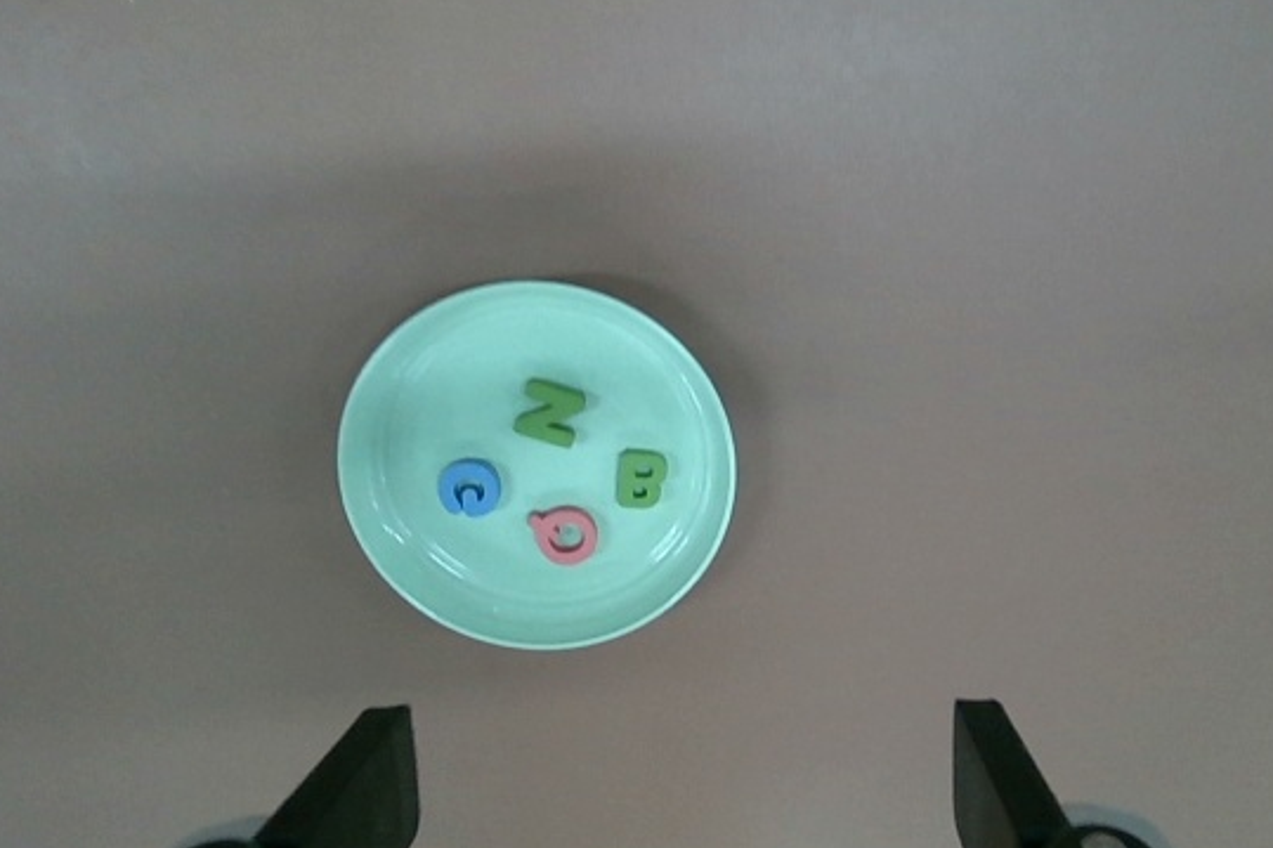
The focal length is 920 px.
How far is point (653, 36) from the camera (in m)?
0.433
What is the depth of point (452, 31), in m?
0.428
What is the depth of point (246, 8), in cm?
42.2
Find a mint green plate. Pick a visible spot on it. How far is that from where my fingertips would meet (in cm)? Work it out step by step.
Where the fingertips would meet: pixel (684, 719), depth ≈ 16.4 cm
Mint green plate: pixel (537, 442), depth ≈ 48.2 cm
Ahead = object depth − fingertip depth = 48.2 − 16.4 = 31.8 cm
Right of the fingertips ≈ -9.9 cm
Down from the fingertips ≈ -3.0 cm
Distance = √(ahead² + right² + down²) = √(31.8² + (-9.9)² + (-3.0)²) = 33.4 cm
